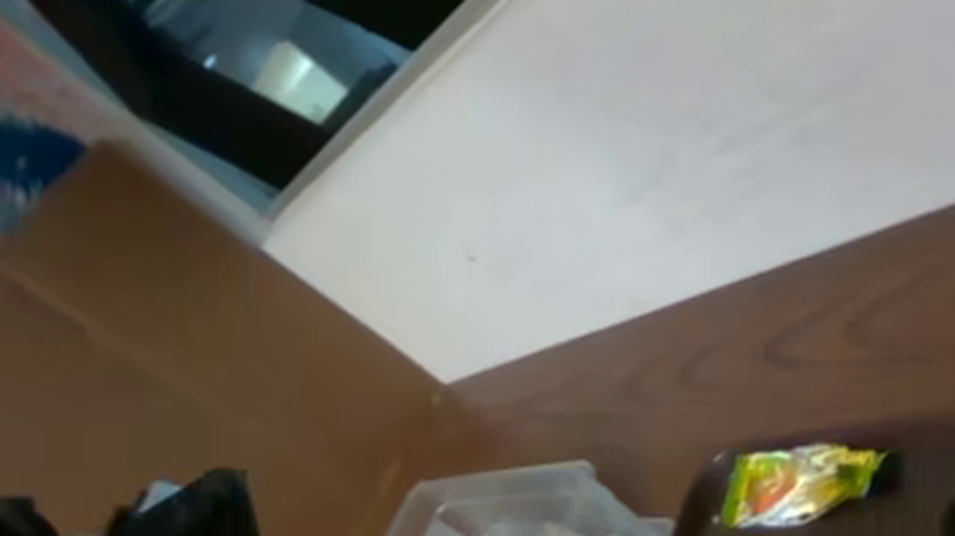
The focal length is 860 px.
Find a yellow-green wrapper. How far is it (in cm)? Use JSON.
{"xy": [797, 481], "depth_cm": 58.9}
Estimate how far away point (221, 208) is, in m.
1.239
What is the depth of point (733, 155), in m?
0.744
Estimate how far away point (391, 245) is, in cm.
110.8
